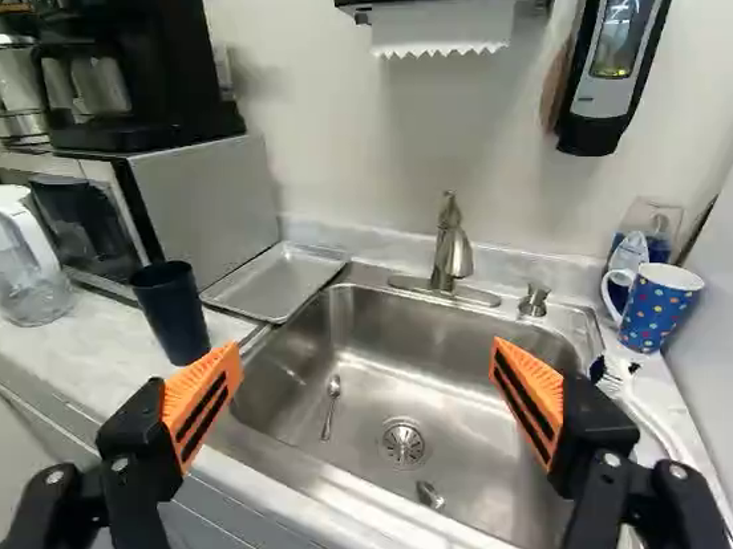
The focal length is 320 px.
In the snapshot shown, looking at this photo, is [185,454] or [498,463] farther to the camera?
[498,463]

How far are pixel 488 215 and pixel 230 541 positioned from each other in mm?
789

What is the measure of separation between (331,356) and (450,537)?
49.8cm

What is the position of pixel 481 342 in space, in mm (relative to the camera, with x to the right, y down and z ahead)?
(243, 145, 670)

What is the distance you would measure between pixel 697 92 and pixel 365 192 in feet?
2.02

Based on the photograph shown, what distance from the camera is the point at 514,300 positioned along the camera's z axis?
69.0cm

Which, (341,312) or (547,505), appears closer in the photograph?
(547,505)

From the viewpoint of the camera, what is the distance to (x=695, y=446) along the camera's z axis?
0.40 metres

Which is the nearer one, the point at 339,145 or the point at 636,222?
the point at 636,222

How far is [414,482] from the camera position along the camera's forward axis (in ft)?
1.88

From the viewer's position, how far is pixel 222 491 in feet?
1.30

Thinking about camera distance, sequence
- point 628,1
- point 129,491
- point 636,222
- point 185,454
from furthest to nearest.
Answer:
point 636,222, point 628,1, point 185,454, point 129,491

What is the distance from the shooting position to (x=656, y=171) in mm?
555

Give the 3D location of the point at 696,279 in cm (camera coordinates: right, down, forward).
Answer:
(52.1, 0.7, 49.2)

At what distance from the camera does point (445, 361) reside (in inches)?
28.39

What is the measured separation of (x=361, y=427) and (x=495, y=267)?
1.512 feet

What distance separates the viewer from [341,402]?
2.327 ft

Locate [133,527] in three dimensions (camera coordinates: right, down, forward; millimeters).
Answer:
(-65, 70, 85)

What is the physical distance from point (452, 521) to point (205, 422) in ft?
1.09

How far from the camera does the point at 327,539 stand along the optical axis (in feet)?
1.11

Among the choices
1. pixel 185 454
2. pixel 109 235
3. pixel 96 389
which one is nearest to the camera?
pixel 185 454

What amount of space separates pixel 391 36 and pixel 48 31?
23.24 inches

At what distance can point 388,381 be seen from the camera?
2.451ft
